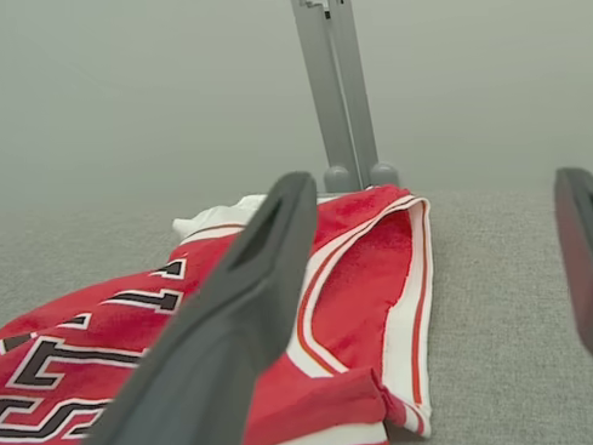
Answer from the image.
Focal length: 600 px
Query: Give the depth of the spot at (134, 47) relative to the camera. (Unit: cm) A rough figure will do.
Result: About 87 cm from the camera.
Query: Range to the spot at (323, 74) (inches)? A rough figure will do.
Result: Around 32 in.
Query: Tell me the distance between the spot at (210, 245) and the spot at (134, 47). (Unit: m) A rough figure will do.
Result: Around 0.58 m.
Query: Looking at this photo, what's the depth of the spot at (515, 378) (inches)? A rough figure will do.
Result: Estimated at 11 in.
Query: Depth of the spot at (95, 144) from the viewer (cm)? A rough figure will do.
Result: Estimated at 98 cm.
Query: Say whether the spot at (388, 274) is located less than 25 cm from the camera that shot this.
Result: No.
